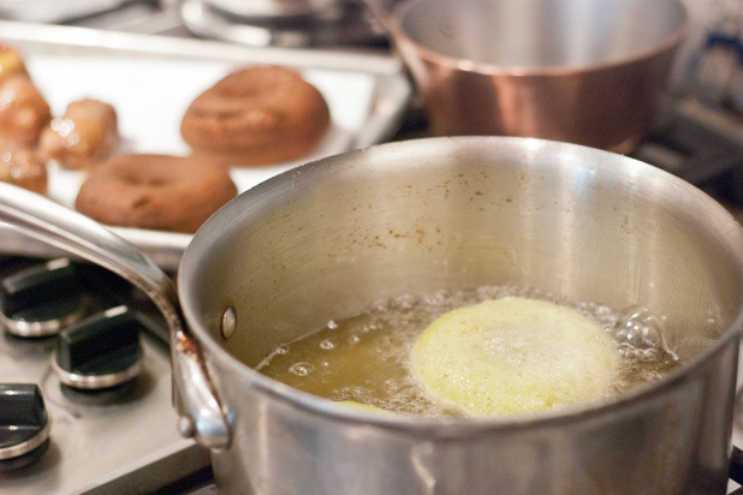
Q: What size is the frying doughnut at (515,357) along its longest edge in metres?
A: about 0.088 meters
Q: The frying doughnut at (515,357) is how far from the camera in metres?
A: about 0.563 meters
